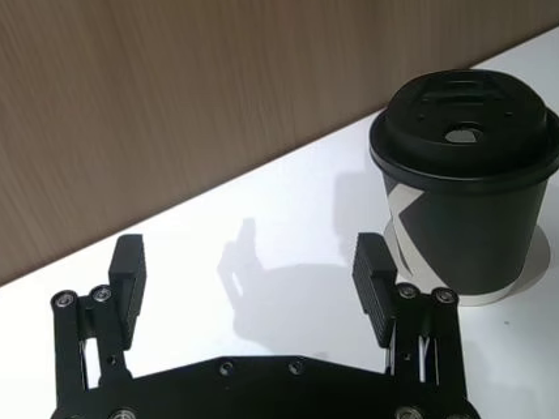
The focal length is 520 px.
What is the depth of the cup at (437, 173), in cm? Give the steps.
True size ≈ 8.4 cm
Edges: (369, 152), (541, 206)
Size in the image = sqrt((541 - 369)^2 + (206 - 152)^2) = 180 px
Depth = focal length * true size / size in the image = 520 * 8.4 / 180 = 24.3 cm
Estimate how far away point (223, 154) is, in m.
0.430
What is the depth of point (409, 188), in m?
0.239
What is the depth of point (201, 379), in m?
0.116
